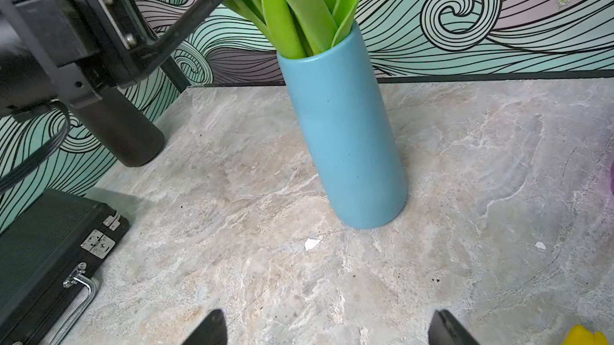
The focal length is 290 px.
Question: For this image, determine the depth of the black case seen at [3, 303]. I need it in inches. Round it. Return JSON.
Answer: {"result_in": 15}

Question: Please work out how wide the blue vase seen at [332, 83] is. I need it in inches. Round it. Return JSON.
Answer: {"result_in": 3}

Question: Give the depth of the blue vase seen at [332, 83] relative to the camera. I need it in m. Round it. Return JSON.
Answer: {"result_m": 0.24}

